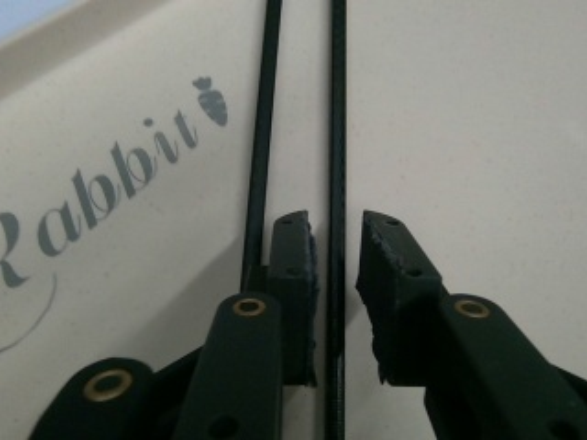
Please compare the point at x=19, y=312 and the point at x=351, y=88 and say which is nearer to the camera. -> The point at x=19, y=312.
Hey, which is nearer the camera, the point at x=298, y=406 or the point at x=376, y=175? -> The point at x=298, y=406.
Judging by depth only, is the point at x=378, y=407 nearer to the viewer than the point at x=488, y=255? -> Yep.
